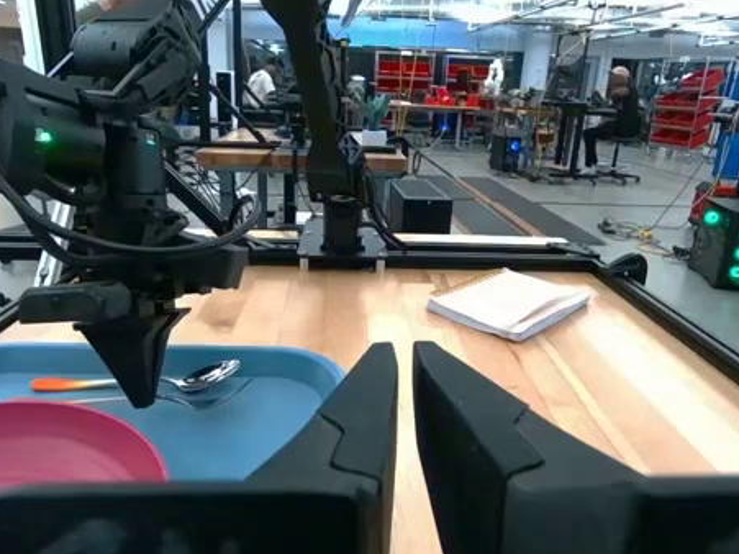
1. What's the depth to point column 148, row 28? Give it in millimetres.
Around 351 mm
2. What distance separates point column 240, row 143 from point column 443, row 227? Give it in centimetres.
Around 109.1 cm
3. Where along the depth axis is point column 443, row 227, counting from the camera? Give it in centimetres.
Around 266.1 cm
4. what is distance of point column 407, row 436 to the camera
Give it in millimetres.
Around 400 mm
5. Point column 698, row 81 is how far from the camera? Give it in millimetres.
Around 4683 mm
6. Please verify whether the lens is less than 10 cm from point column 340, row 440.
Yes
